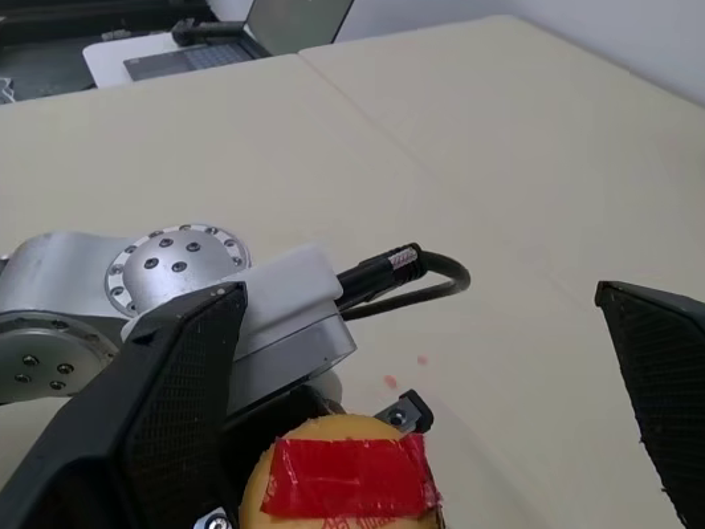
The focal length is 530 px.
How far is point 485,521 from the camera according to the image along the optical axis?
0.275 m

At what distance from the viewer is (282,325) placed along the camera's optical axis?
0.120 m

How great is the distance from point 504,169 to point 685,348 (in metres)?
0.465

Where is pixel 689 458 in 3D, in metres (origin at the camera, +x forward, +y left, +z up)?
(0.074, -0.049, -0.028)

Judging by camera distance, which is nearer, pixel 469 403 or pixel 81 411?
pixel 81 411

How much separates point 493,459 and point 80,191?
0.418 m

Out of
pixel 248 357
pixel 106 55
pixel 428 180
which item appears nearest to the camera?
pixel 248 357

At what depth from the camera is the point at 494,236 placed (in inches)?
17.33

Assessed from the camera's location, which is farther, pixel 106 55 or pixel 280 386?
pixel 106 55

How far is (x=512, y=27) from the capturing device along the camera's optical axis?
0.801 meters

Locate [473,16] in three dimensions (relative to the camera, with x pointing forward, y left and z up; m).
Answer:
(0.941, -0.224, 0.458)

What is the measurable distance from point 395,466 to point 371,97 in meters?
0.583

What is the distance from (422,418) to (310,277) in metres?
0.068

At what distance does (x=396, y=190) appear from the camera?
486 millimetres

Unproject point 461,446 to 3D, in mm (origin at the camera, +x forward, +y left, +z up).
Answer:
(305, -64, -106)

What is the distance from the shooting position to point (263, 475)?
0.093 meters

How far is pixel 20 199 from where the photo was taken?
473 millimetres

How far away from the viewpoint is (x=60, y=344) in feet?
0.612

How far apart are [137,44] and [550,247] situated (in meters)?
1.047

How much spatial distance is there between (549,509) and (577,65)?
24.63 inches

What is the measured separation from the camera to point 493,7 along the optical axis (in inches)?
35.14

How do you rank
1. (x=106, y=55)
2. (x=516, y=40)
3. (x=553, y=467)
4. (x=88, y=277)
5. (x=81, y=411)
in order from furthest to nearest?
(x=106, y=55)
(x=516, y=40)
(x=553, y=467)
(x=88, y=277)
(x=81, y=411)

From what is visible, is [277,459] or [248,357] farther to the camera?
[248,357]
